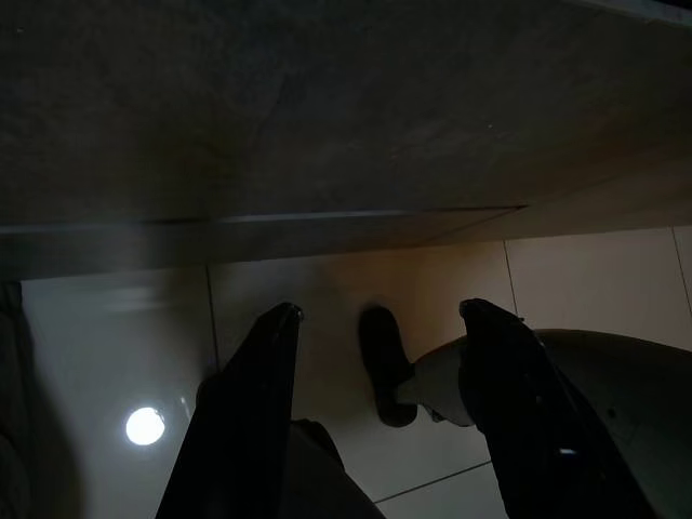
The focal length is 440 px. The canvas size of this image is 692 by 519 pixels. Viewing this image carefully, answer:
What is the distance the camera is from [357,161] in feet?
0.804

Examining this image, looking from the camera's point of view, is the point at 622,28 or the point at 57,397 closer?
the point at 622,28

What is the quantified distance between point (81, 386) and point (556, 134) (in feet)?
1.931

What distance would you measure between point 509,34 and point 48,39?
0.138 meters

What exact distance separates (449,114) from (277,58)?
0.092 meters

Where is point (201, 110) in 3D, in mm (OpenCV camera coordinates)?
(-56, -55, 166)

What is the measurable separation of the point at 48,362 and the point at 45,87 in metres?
0.513

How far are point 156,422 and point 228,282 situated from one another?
0.206 metres

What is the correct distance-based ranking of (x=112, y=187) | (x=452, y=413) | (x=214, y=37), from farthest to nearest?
(x=452, y=413), (x=112, y=187), (x=214, y=37)

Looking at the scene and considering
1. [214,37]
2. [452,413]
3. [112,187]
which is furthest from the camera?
[452,413]

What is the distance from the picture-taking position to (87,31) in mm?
115

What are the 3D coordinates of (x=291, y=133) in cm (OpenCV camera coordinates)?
(-2.6, -5.4, 19.6)

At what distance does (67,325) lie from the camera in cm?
54.6

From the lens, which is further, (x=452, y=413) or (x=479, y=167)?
(x=452, y=413)

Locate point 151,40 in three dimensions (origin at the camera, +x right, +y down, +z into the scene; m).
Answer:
(-0.056, -0.060, 0.122)

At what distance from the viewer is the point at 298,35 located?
0.423 ft

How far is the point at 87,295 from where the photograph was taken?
0.559 metres

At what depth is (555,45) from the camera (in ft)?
0.513

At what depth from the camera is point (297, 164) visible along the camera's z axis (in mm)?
235

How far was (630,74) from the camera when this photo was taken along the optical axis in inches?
7.42

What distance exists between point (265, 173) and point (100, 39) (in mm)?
124

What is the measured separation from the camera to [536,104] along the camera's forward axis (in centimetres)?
20.5

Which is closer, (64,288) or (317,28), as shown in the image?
(317,28)
